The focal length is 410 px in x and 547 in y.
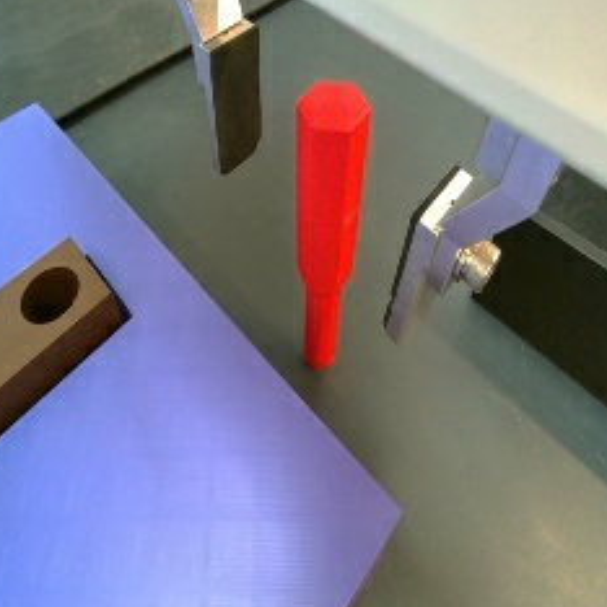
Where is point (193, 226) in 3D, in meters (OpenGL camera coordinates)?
(-0.066, 0.034, -0.240)

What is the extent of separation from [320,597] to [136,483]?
0.182 ft

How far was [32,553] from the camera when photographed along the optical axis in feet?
0.335

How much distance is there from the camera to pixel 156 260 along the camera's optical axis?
154 mm

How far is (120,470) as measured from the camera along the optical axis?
11.4cm

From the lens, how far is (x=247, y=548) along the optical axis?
4.12 inches

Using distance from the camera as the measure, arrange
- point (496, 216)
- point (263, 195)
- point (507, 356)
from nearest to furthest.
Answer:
point (496, 216) < point (507, 356) < point (263, 195)

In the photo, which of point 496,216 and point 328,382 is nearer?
point 496,216

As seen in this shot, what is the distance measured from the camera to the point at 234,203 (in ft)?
0.825

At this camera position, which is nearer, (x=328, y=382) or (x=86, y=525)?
(x=86, y=525)

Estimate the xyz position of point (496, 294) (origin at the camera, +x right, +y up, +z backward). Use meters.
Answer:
(0.095, 0.003, -0.204)

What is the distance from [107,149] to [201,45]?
186mm

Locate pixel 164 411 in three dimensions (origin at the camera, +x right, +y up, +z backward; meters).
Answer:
(-0.043, -0.025, -0.123)

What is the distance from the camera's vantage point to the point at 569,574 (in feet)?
0.503

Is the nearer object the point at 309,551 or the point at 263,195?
the point at 309,551

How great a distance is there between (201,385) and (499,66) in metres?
0.101

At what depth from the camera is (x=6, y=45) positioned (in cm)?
26.5

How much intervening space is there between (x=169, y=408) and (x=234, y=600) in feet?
0.152

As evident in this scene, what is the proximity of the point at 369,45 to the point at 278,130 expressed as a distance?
12.3cm

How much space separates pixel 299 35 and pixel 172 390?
0.310 meters

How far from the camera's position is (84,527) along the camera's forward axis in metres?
0.106

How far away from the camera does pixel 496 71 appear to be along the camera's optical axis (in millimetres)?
63

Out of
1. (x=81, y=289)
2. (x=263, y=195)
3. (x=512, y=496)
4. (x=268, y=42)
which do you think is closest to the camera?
(x=81, y=289)
